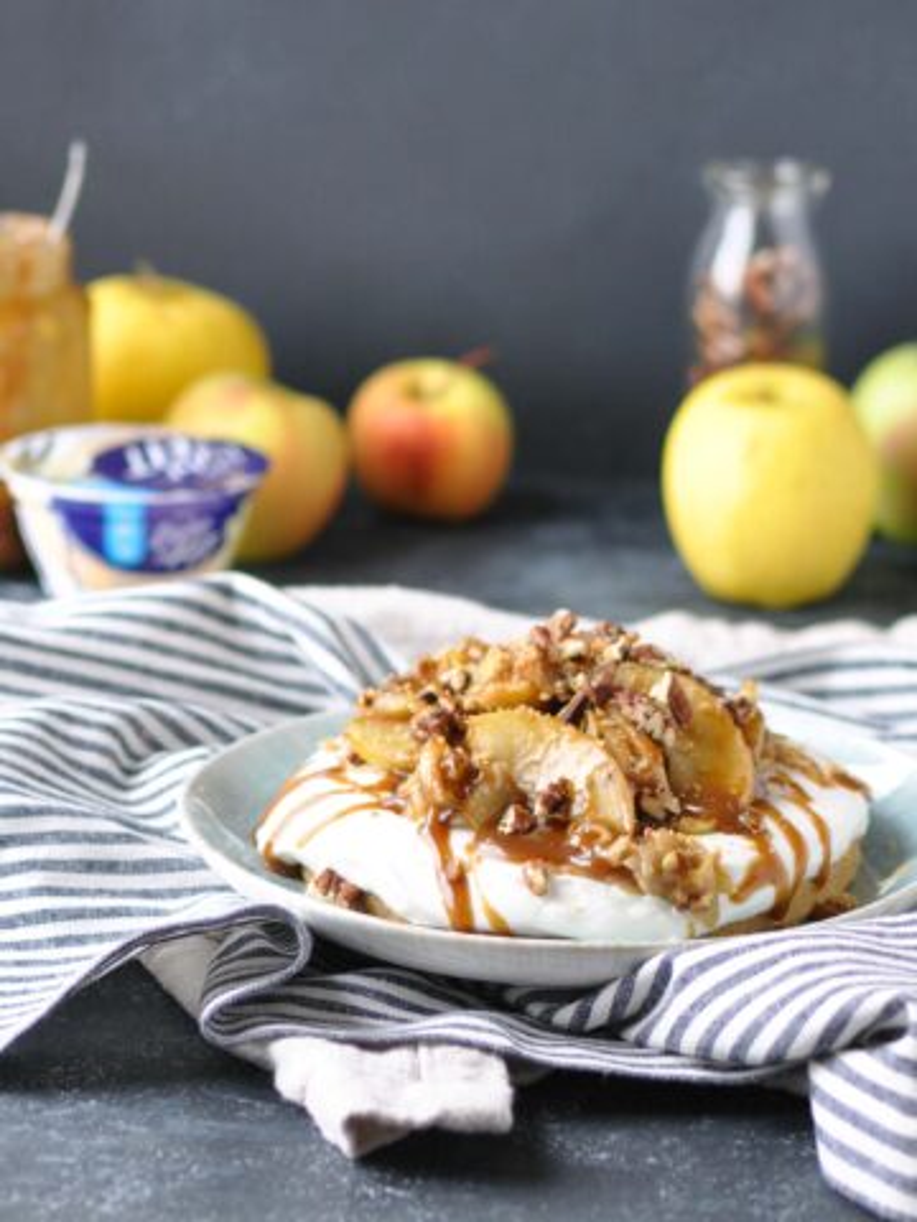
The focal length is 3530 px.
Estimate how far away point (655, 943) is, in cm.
89.3
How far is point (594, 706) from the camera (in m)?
0.933
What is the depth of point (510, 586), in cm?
128.8
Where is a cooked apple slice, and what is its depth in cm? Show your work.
Position in the image: (551, 762)
Opposite edges: (469, 719), (632, 808)
Apparent span = √((632 - 469)² + (808 - 719)²) = 186 px
True span ≈ 4.8 cm
Distance from the camera = focal length × true span / apparent span = 3530 × 4.8 / 186 = 91.1 cm
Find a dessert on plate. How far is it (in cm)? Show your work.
Position in the image: (566, 800)
Opposite edges: (281, 790), (867, 815)
Apparent span = √((867 - 281)² + (815 - 790)²) = 587 px
True span ≈ 15.2 cm
Distance from the camera = focal length × true span / apparent span = 3530 × 15.2 / 587 = 91.4 cm
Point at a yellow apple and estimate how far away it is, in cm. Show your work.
Position in the image: (767, 484)
Opposite edges: (757, 365), (780, 607)
Apparent span = √((780 - 757)² + (607 - 365)²) = 243 px
True span ≈ 8.6 cm
Distance from the camera = focal length × true span / apparent span = 3530 × 8.6 / 243 = 124.9 cm
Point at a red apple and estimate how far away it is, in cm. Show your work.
Position in the image: (431, 439)
Opposite edges: (360, 388), (500, 487)
Apparent span = √((500 - 360)² + (487 - 388)²) = 171 px
True span ≈ 6.6 cm
Distance from the camera = focal length × true span / apparent span = 3530 × 6.6 / 171 = 136.2 cm
